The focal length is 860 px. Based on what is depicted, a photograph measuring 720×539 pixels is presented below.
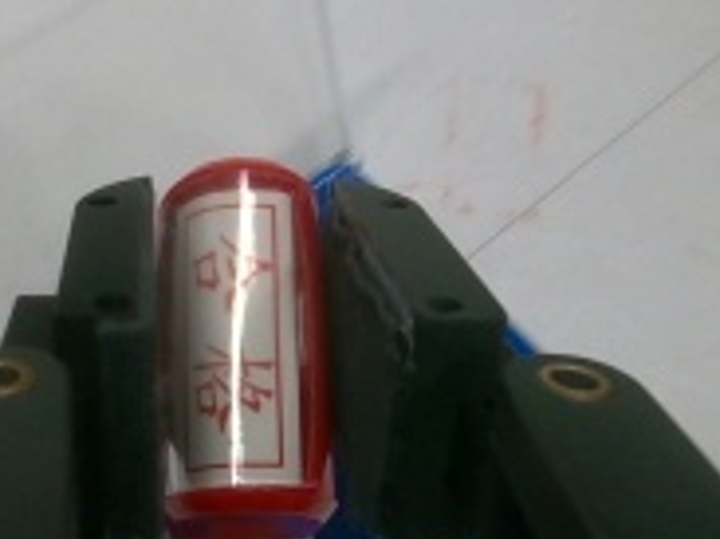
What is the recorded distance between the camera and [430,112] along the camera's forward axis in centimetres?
24.2

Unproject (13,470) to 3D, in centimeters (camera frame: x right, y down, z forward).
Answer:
(-2.7, 1.6, 6.3)

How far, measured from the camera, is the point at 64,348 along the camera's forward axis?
0.267ft

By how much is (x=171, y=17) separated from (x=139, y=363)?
189 millimetres

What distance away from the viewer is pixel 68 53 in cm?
23.7

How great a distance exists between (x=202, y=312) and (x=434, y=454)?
0.03 m

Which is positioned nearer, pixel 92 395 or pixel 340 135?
pixel 92 395

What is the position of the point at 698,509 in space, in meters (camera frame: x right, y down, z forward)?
(0.025, 0.018, 0.070)

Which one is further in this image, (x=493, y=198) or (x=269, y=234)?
(x=493, y=198)

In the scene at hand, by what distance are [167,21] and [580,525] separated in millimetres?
213

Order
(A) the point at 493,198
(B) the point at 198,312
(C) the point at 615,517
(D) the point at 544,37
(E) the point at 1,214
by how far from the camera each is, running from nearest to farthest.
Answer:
(C) the point at 615,517 < (B) the point at 198,312 < (E) the point at 1,214 < (A) the point at 493,198 < (D) the point at 544,37

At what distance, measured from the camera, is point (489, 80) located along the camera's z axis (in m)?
0.25

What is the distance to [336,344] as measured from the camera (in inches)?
4.03

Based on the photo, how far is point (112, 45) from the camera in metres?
0.24

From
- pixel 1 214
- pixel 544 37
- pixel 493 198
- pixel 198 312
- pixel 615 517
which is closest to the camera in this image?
pixel 615 517

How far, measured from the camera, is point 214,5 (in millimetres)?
251

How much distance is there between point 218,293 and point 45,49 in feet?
0.56

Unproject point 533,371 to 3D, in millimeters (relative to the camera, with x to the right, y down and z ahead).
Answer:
(16, 10, 86)

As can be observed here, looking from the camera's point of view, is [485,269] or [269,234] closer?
[269,234]

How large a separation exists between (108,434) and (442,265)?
3.9 cm

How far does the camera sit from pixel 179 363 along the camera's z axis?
0.10 metres

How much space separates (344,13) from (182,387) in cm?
18.2

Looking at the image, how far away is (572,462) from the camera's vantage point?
0.07m
